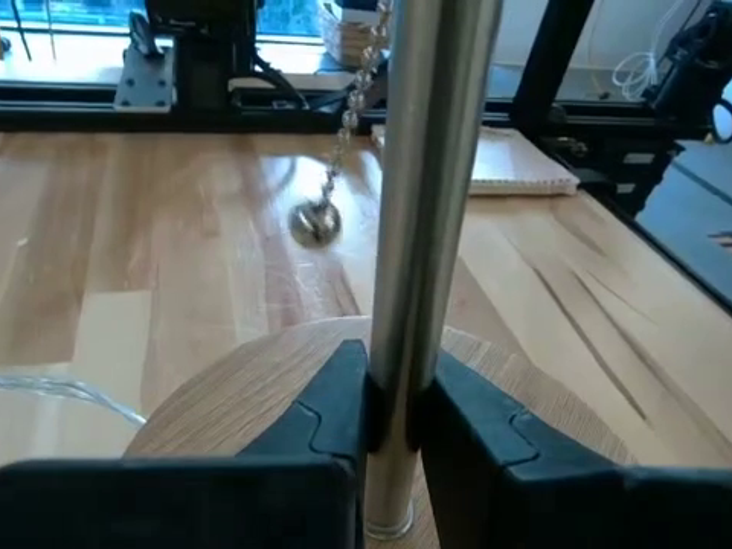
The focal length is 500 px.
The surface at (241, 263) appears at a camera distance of 33.6 centimetres.
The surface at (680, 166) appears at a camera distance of 225.0 centimetres.
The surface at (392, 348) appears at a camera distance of 7.7 centimetres.
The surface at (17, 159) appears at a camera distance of 38.8 centimetres.
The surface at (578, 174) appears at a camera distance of 51.7 centimetres.
